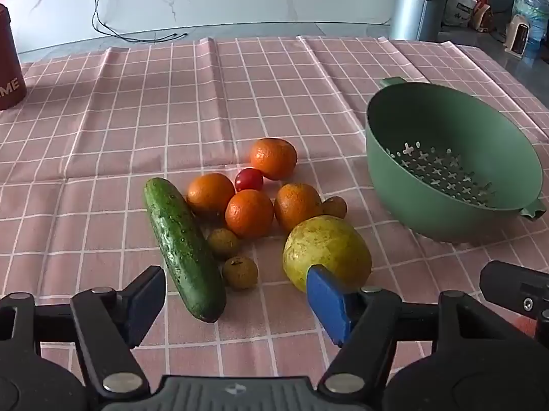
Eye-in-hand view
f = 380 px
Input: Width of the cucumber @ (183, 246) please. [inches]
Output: 1.4 inches
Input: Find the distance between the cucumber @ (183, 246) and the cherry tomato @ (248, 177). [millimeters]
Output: 106 millimeters
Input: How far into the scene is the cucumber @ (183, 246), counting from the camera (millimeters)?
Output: 284 millimeters
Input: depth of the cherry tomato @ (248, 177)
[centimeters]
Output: 36.0 centimeters
